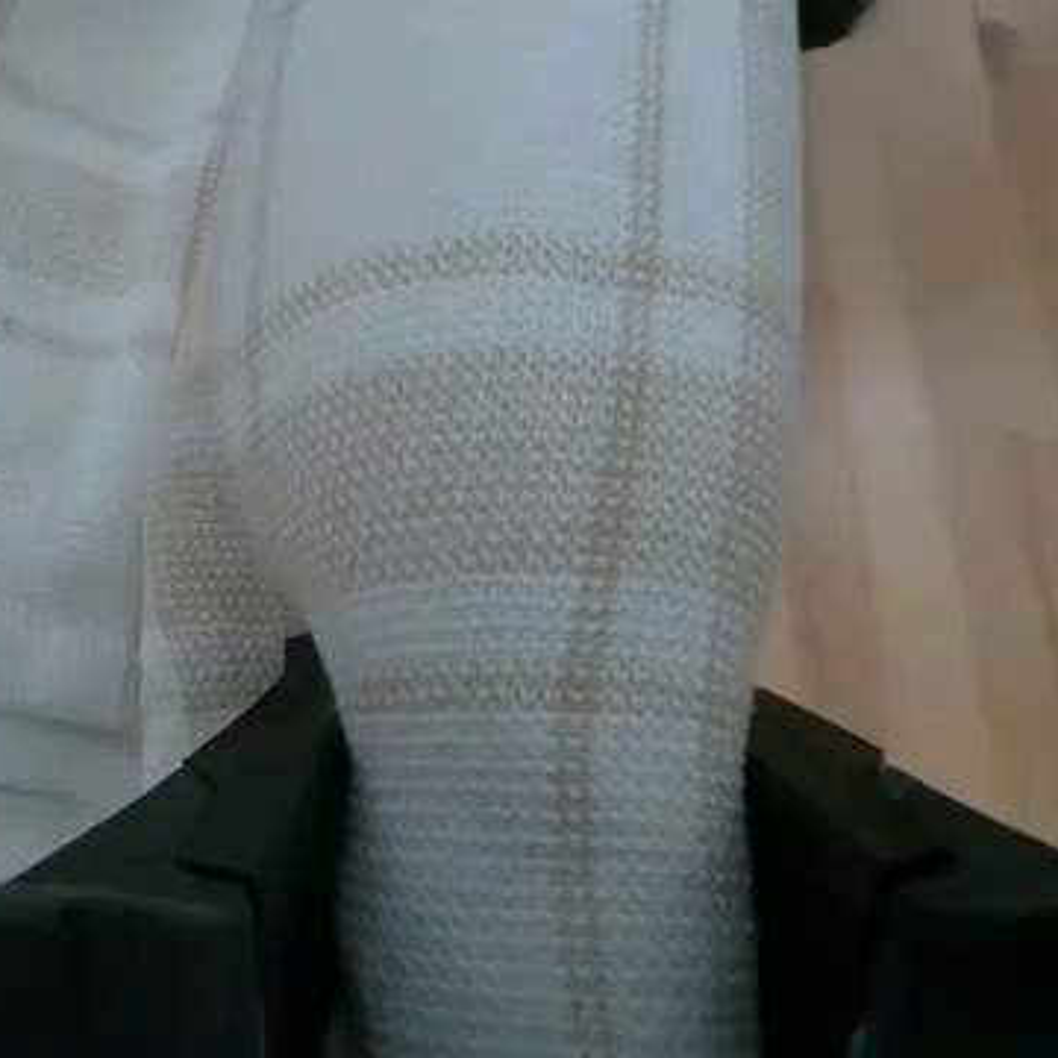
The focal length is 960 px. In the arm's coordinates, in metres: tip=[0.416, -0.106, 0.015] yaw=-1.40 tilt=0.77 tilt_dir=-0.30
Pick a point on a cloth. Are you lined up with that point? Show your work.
Cloth: pixel (271, 245)
Going straight down, the gripper lands at: (501, 704)
Error right in the image ≈ -0.032 m
Error up in the image ≈ 0.049 m
Image right, in the arm's axes = (cos(yaw), sin(yaw)) = (cos(-1.40), sin(-1.40)) = (0.170, -0.985)
Image up, in the arm's axes = (-sin(yaw), cos(yaw)) = (0.985, 0.170)
Move = error right * image right + error up * image up = -0.032 * (0.170, -0.985) + 0.049 * (0.985, 0.170) = (0.043, 0.040) m
Target = tip + move = (0.416, -0.106) + (0.043, 0.040) = (0.459, -0.066) m
Length of the move = sqrt(0.043^2 + 0.040^2) = 0.059 m
Lined up (within 0.02 m)? 0.059 >= 0.02, so no
